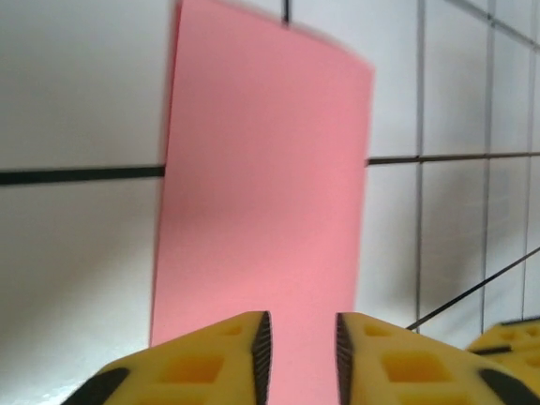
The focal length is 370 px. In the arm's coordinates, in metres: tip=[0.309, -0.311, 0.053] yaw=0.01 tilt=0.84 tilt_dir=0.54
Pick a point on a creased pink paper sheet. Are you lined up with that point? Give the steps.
Creased pink paper sheet: pixel (259, 229)
Going straight down, the gripper lands at: (208, 286)
Error right in the image ≈ 0.021 m
Error up in the image ≈ 0.017 m
Image right, in the arm's axes = (cos(yaw), sin(yaw)) = (cos(0.01), sin(0.01)) = (1.000, 0.010)
Image up, in the arm's axes = (-sin(yaw), cos(yaw)) = (-0.010, 1.000)
Move = error right × image right + error up × image up = 0.021 × (1.000, 0.010) + 0.017 × (-0.010, 1.000) = (0.021, 0.017) m
New position = tip + move = (0.309, -0.311) + (0.021, 0.017) = (0.330, -0.294) m
Length of the move = √(0.021² + 0.017²) = 0.027 m
Lined up (within 0.02 m)? 0.027 ≥ 0.02, so no
